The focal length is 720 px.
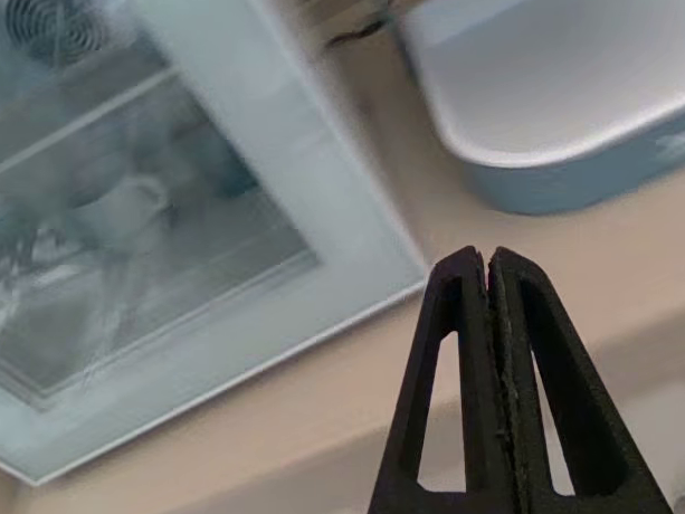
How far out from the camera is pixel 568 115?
63.7cm

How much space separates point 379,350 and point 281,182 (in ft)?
0.514

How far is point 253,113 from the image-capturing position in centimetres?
45.5

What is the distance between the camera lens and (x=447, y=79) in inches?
29.15

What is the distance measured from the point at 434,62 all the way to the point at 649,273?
14.66 inches

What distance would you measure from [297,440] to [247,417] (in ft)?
0.189

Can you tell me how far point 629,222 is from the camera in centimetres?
52.9

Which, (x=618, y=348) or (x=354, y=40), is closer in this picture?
(x=618, y=348)

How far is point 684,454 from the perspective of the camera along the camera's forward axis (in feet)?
2.365

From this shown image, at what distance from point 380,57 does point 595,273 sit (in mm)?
436

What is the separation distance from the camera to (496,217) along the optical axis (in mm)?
597

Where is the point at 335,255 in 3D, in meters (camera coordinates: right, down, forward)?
(-0.003, -0.001, 0.529)

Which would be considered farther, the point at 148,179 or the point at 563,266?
the point at 148,179

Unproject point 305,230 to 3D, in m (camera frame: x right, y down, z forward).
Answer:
(-0.024, -0.018, 0.514)

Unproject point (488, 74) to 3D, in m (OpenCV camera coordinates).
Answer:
(0.147, -0.181, 0.723)

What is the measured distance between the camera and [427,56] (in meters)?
0.772

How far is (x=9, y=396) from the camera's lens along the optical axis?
0.564 metres

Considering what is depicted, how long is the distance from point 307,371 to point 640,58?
407 millimetres

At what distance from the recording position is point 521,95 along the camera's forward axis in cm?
68.5

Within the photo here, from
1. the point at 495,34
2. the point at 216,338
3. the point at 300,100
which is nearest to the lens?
the point at 300,100

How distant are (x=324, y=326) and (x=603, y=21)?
1.381ft

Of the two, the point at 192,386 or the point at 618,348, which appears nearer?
the point at 618,348

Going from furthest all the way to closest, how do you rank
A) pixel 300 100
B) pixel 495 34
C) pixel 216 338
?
pixel 495 34 > pixel 216 338 > pixel 300 100
